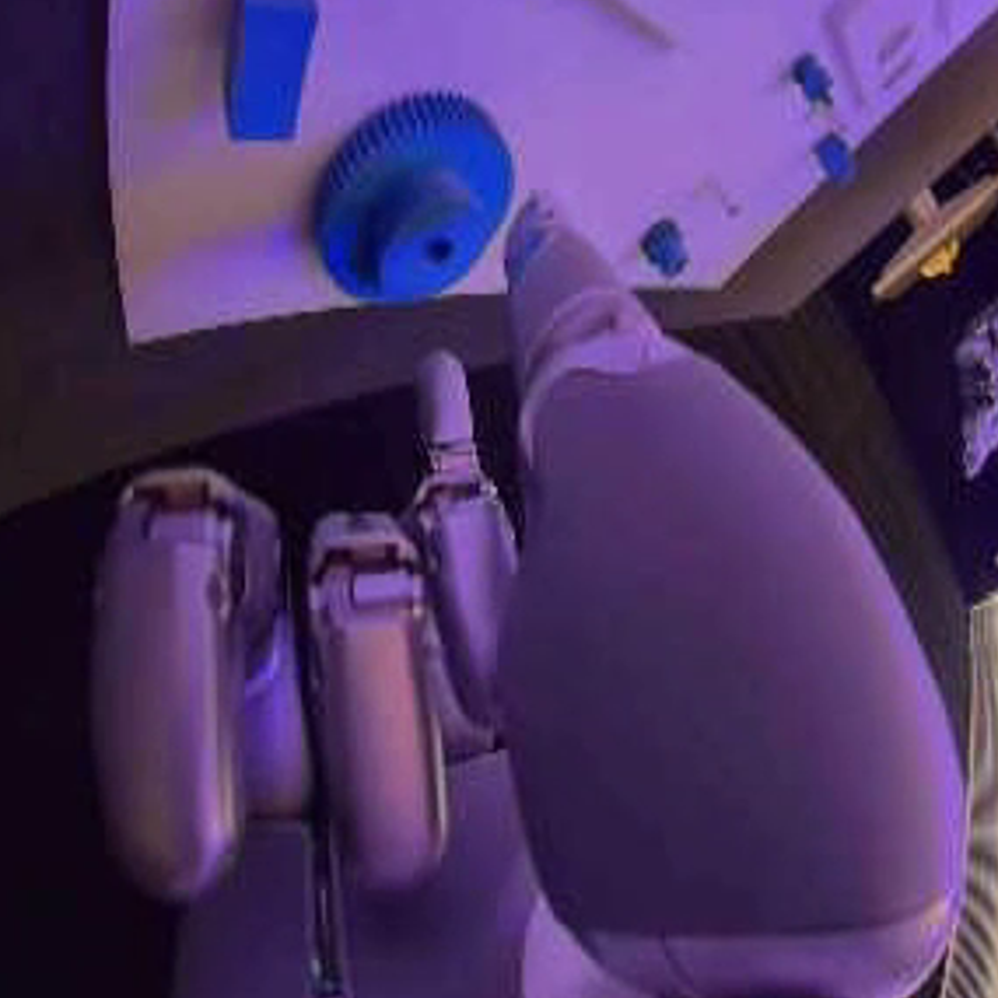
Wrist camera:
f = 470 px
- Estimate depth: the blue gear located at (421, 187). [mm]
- Roughly 112 millimeters from the viewpoint.
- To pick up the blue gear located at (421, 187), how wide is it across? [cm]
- 5.6 centimeters wide.
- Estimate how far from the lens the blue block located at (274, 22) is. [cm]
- Approximately 5.1 centimeters.
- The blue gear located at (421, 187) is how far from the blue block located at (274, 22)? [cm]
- I get 6.1 centimeters.
